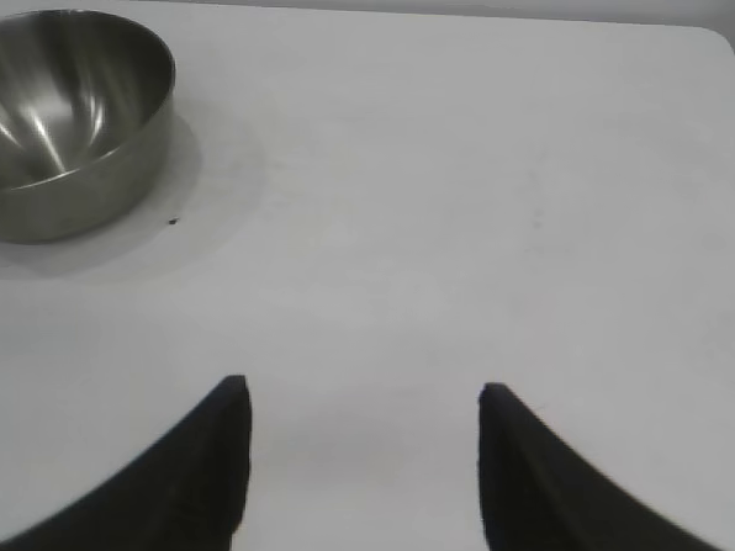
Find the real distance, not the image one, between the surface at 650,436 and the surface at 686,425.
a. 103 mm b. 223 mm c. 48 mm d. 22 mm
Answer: d
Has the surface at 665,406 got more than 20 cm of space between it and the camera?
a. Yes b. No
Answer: a
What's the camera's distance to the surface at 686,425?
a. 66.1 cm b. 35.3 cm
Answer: b
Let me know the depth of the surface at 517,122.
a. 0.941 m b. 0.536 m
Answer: b
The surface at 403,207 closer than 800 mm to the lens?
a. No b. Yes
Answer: b
